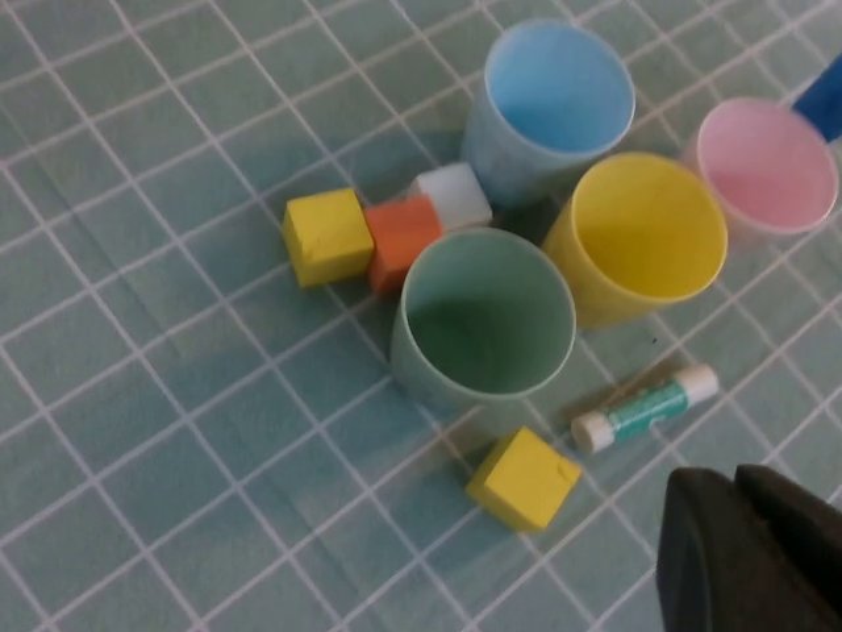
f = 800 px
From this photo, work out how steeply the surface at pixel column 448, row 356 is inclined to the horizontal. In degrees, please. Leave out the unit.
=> 7
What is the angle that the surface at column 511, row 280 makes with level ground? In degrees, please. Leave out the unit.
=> 86
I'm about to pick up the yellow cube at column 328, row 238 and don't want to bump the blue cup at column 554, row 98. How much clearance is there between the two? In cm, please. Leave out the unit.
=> 6
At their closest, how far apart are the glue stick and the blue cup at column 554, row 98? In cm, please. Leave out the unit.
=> 11
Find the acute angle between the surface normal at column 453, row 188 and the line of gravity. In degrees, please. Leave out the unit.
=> 3
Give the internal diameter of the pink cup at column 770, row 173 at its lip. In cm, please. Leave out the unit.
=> 7
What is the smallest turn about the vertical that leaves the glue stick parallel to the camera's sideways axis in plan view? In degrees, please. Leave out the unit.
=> 26
